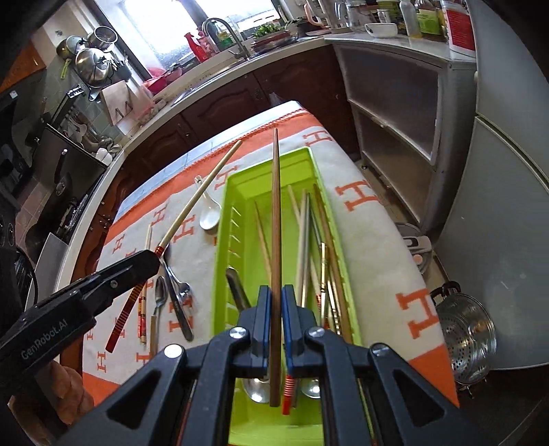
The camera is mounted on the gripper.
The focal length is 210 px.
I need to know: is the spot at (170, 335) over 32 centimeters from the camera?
no
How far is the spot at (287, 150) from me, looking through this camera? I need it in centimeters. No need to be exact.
about 33 centimeters
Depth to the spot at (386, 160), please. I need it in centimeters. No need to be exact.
about 79 centimeters
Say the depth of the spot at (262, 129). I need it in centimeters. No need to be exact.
about 41 centimeters
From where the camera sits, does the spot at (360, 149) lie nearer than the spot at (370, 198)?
no
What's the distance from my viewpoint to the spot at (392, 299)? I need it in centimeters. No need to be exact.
about 16 centimeters
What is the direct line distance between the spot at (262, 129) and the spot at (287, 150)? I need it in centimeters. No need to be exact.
about 13 centimeters
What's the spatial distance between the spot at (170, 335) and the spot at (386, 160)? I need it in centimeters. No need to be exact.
about 96 centimeters
